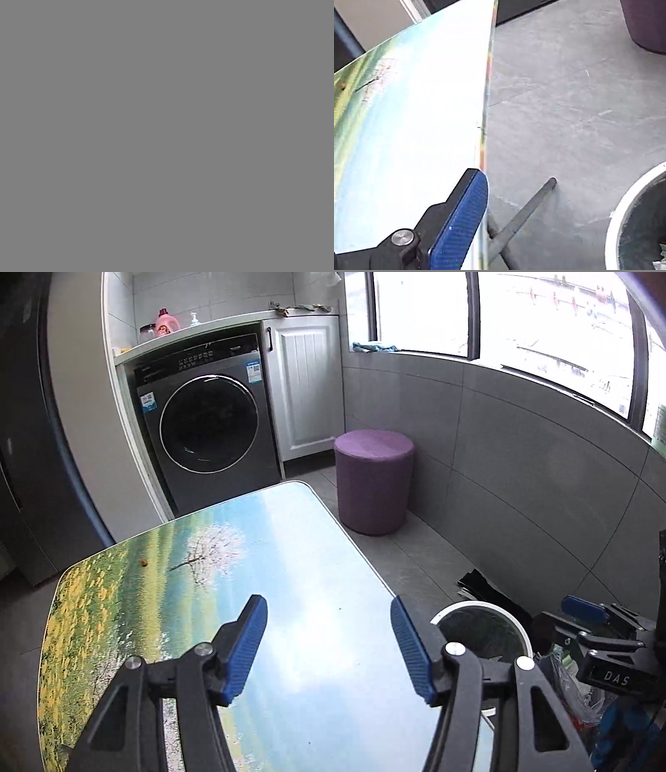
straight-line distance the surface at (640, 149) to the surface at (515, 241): 370mm
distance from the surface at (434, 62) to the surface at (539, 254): 479mm
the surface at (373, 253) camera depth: 77mm
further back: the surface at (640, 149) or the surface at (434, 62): The surface at (640, 149)
